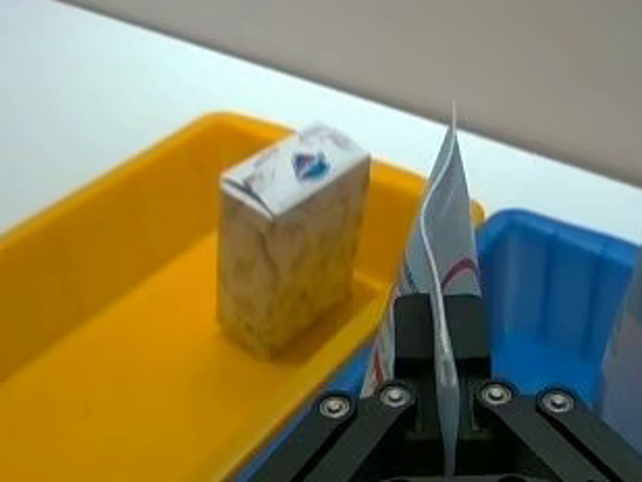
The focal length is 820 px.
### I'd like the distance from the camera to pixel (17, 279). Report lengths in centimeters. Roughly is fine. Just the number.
38

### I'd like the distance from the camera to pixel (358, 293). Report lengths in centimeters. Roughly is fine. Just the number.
40

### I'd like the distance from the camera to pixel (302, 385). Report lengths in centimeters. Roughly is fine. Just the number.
28

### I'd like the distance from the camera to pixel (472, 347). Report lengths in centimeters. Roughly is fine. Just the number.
16

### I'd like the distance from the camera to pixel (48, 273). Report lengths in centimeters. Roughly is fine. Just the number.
39

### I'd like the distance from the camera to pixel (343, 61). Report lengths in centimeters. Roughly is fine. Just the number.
57

